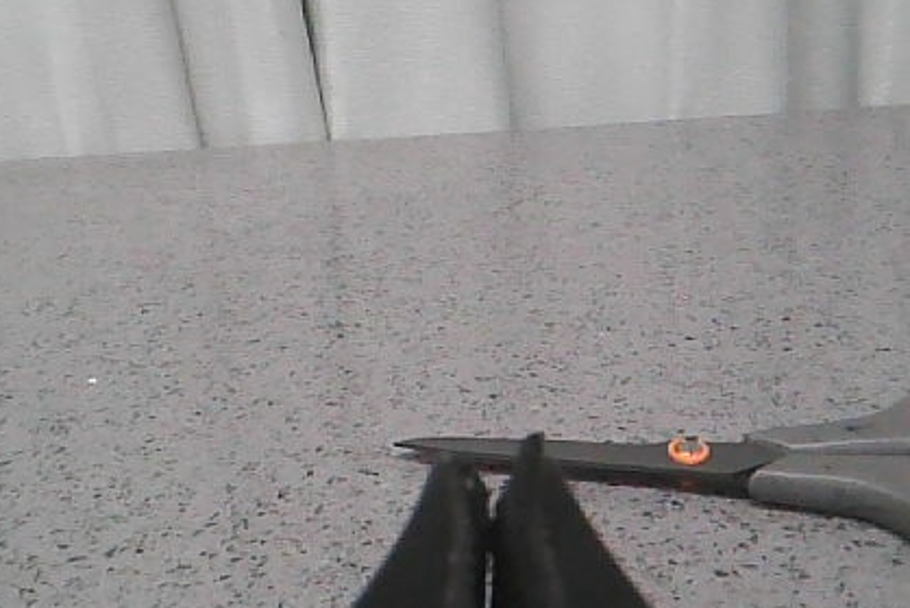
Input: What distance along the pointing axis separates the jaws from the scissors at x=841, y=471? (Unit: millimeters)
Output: 133 millimeters.
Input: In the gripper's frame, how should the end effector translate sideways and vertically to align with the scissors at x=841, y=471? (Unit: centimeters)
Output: Right: 8.9 centimeters and down: 8.0 centimeters.
